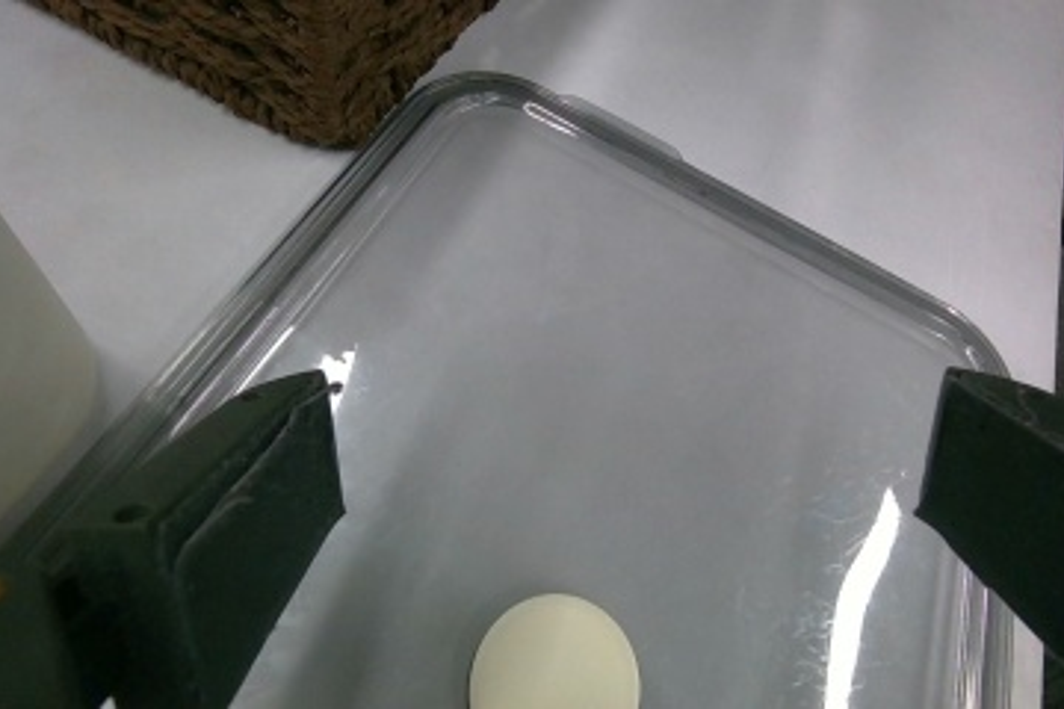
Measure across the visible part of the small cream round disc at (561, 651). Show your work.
Real size: about 3.2 cm
Edges: (477, 651), (631, 651)
Size in pixels = 631 - 477 = 154 px
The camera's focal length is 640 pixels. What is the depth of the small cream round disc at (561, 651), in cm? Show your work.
Depth = focal length * real size / size in pixels = 640 * 3.2 / 154 = 13.3 cm
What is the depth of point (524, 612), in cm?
13.3
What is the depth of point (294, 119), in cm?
16.3
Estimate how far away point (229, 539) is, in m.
0.06
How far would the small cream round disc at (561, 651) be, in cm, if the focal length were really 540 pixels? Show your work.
Depth = focal length * real size / size in pixels = 540 * 3.2 / 154 = 11.2 cm
